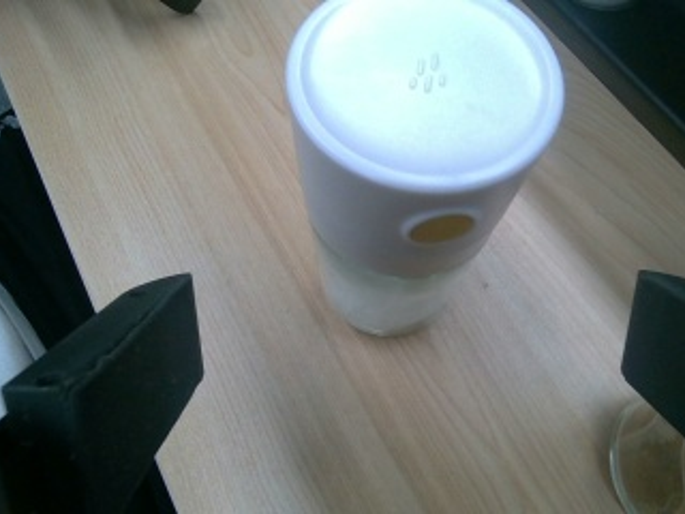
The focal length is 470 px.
**Question:** Answer this for the image: the spot at pixel [133, 255] closer to the camera than the shaker near [424, 140]?
**Answer:** no

**Question:** the depth at the spot at pixel [146, 210]? Round it. Say it as you would aloud.
**Answer:** twenty-six centimetres

**Question:** checking depth order, the spot at pixel [598, 300] or the spot at pixel [596, 129] nearer the camera?
**Answer:** the spot at pixel [598, 300]

**Question:** In the actual world, the shaker near [424, 140] is how far from the spot at pixel [133, 255]? Round it. Say it as you would aloud.
**Answer:** nineteen centimetres

**Question:** Tell me the distance between the spot at pixel [467, 135] and the spot at pixel [67, 204]. Round it. Say it as you would aloud.
**Answer:** twenty-four centimetres

